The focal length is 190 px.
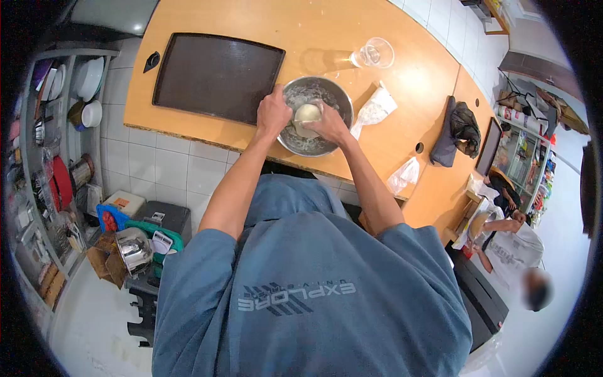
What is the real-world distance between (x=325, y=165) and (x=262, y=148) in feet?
0.975

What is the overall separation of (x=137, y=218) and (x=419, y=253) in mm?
1545

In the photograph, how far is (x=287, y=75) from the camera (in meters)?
0.490

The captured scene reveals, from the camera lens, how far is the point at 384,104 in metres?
0.527

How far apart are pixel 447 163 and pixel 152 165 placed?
6.061 ft

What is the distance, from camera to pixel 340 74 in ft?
1.659

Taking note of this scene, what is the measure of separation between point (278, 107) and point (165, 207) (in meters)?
1.410

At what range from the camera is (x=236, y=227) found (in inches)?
12.09

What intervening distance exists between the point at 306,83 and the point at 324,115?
0.394 ft

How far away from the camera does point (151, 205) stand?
122.2 centimetres

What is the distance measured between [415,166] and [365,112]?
321mm

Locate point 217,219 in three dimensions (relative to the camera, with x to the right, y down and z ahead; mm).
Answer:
(-135, 47, 286)

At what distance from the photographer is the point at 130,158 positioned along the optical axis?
107.5 centimetres

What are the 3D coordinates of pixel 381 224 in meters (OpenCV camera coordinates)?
(0.170, 0.074, 0.385)

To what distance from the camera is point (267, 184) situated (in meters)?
0.516

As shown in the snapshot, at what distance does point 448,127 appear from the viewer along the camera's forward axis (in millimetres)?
630

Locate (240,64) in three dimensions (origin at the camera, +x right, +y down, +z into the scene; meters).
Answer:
(-0.169, -0.346, 0.433)

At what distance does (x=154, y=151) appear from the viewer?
1109 mm
